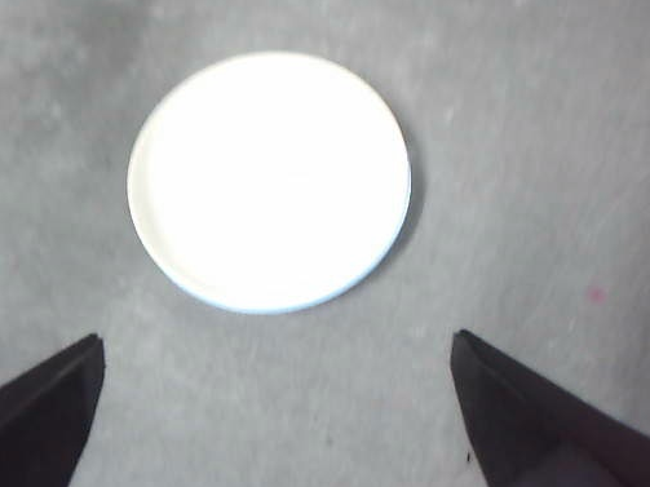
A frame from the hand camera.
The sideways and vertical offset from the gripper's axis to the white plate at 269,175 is 0.7 centimetres to the left and 6.4 centimetres down.
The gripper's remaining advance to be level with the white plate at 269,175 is 32.4 centimetres.
